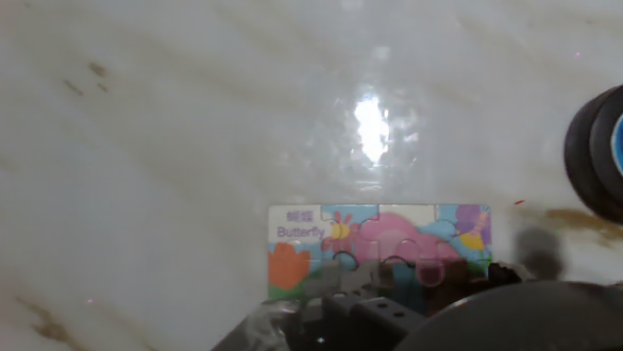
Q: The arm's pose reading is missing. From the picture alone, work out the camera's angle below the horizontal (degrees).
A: 84
